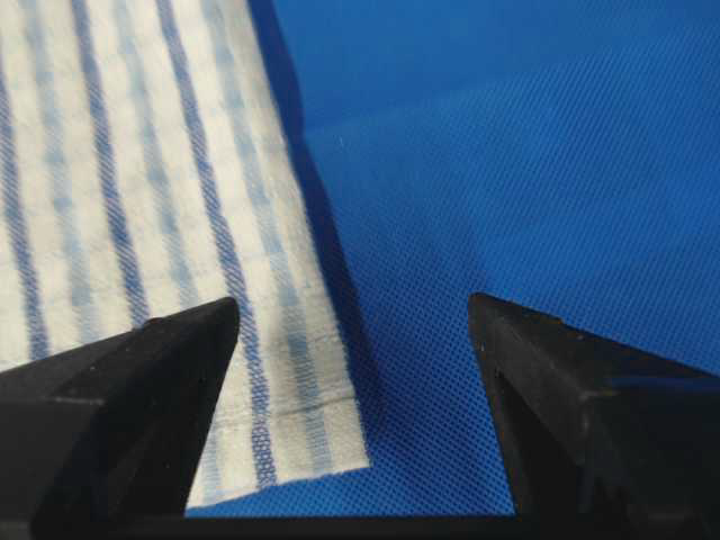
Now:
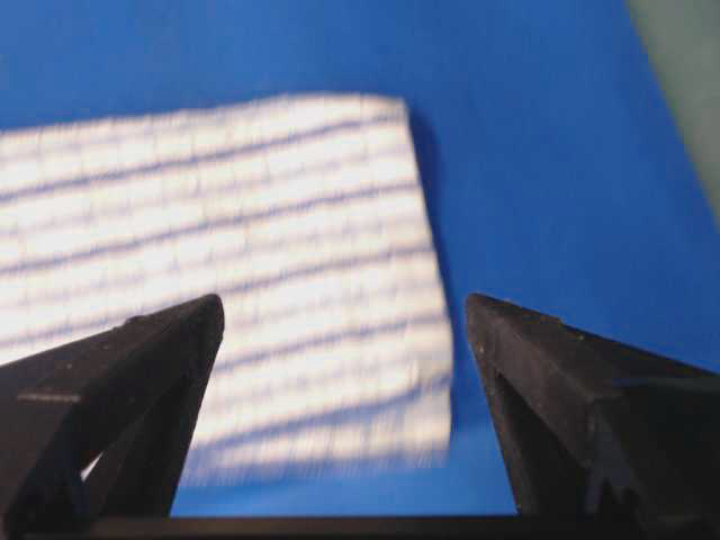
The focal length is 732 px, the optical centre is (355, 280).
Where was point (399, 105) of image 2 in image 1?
out of view
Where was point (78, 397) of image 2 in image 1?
on the gripper
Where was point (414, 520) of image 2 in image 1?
on the gripper
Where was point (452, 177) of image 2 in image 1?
out of view
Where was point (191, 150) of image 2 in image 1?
out of view
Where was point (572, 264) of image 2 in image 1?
out of view
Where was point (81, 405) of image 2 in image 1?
on the gripper
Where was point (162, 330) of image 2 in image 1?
on the gripper
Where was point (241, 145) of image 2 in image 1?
out of view
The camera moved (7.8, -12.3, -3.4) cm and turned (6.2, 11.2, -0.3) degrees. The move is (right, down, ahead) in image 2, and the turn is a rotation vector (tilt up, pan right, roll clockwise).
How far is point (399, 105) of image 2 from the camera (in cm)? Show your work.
In image 1: out of view, so can't triangulate
Depth: about 29.5 cm
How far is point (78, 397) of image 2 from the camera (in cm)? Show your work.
In image 1: it moves with the camera, so can't triangulate
Depth: about 8.7 cm
